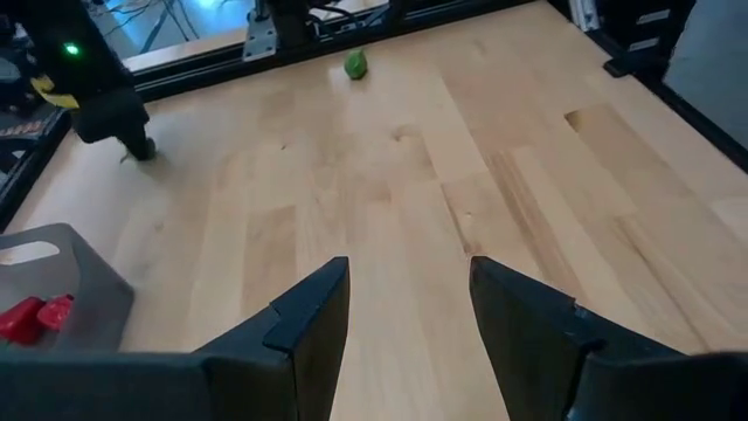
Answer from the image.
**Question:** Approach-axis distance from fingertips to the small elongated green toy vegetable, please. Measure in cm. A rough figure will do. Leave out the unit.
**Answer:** 42

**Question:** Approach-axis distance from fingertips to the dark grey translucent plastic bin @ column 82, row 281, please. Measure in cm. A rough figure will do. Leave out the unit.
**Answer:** 15

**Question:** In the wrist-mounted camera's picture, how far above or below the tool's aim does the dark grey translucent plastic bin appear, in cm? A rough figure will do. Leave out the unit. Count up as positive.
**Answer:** -9

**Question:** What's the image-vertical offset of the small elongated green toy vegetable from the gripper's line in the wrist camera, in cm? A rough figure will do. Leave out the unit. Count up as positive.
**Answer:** +7

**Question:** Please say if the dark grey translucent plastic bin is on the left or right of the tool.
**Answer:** left

